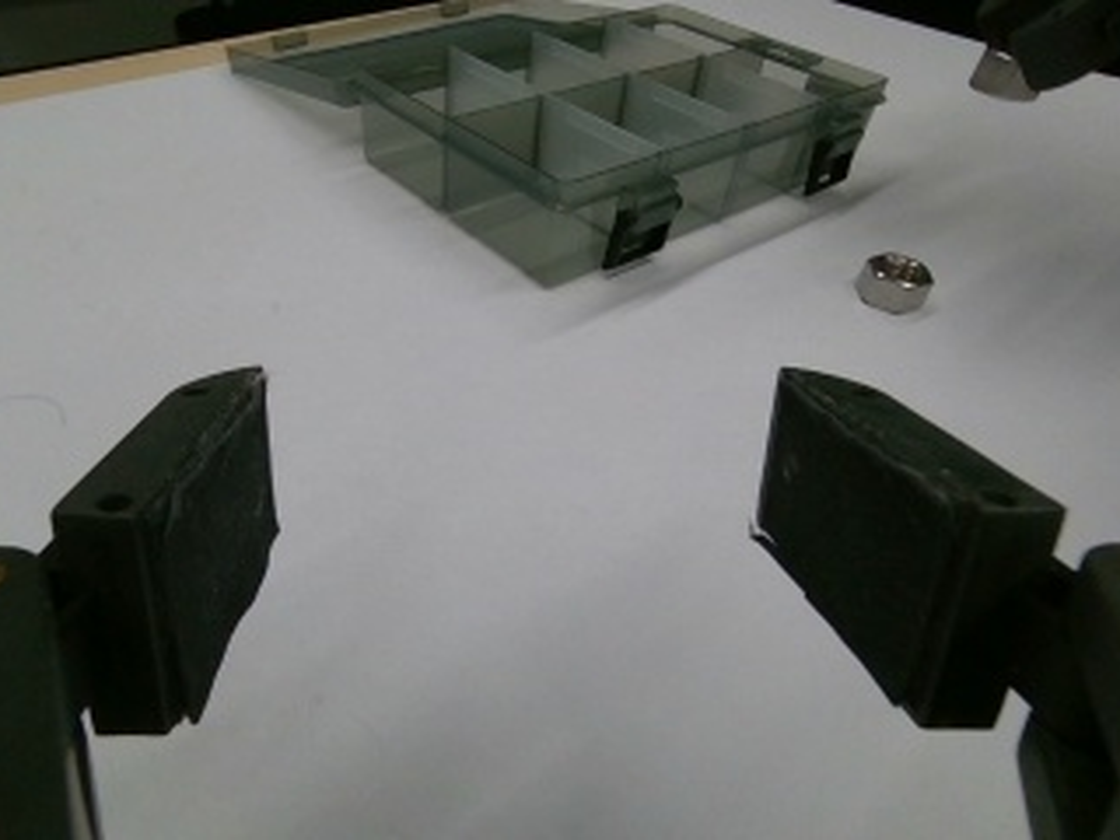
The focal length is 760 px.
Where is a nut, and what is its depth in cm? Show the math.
Pixel: (890, 285)
Edge pixels: (862, 272), (925, 293)
Size in the image = sqrt((925 - 862)^2 + (293 - 272)^2) = 66 px
Real size ≈ 2.3 cm
Distance from the camera = focal length * real size / size in the image = 760 * 2.3 / 66 = 26.5 cm
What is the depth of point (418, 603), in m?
0.178
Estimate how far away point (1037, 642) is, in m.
0.071
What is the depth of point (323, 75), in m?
0.365
